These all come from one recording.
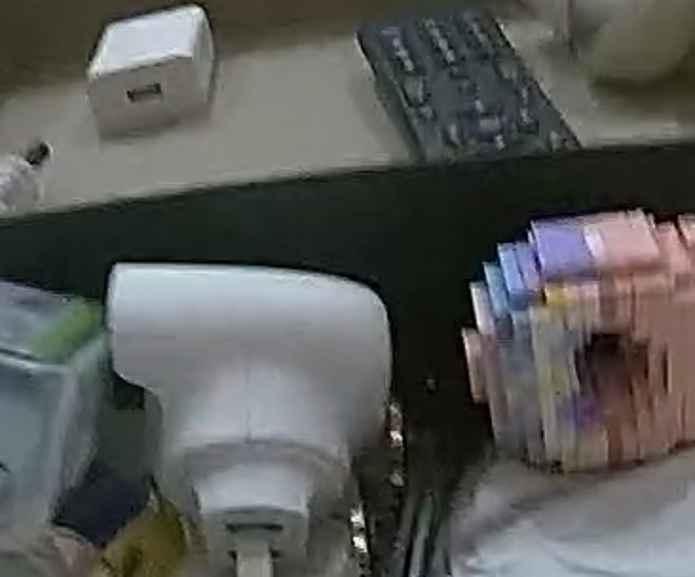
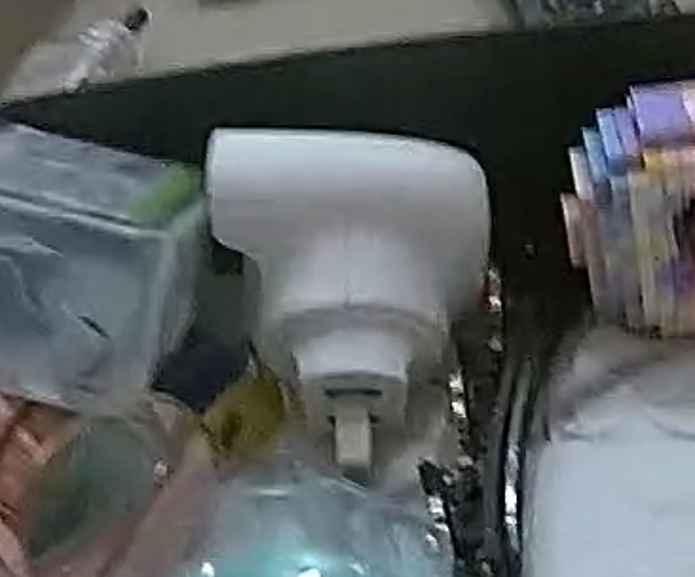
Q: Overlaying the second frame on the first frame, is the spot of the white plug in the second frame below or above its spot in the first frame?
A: above
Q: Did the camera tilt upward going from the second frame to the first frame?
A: yes
